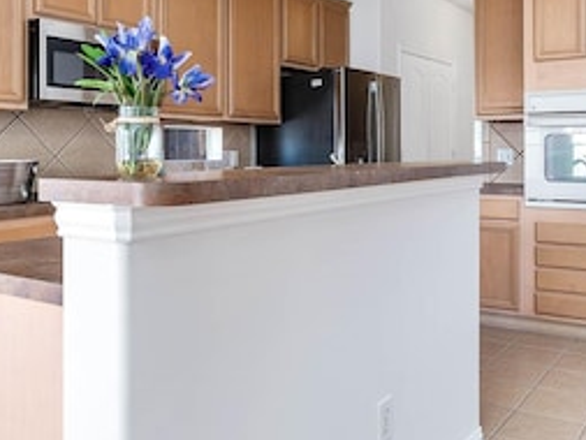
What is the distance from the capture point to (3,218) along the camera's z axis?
9.10 feet

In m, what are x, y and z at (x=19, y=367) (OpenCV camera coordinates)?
(-0.49, 0.26, 1.29)

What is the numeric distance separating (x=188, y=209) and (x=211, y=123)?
3465 millimetres

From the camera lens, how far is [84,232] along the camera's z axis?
43.0 inches

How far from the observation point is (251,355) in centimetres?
135

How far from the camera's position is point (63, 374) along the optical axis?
1.17 metres

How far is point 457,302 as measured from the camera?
88.8 inches

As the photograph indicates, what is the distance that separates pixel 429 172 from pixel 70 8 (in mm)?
2223

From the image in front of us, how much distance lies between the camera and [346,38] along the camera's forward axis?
5257 millimetres

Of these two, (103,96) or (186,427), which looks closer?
(186,427)

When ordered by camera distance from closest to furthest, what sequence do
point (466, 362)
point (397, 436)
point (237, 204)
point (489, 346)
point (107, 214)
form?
point (107, 214)
point (237, 204)
point (397, 436)
point (466, 362)
point (489, 346)

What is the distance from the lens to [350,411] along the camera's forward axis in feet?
5.58

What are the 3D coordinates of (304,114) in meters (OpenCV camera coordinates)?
(0.09, -0.75, 4.55)

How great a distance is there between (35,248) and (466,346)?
1.48 metres

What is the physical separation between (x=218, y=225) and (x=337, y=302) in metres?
0.49

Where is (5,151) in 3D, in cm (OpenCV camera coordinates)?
(-141, -36, 340)

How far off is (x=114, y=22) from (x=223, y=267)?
102 inches

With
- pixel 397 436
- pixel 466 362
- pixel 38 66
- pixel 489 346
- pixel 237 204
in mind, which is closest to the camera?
pixel 237 204

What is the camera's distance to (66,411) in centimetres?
115

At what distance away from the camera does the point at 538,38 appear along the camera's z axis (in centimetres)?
367

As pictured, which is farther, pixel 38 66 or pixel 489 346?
pixel 489 346

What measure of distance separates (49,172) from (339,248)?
2514mm

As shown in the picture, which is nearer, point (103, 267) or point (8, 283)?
point (103, 267)
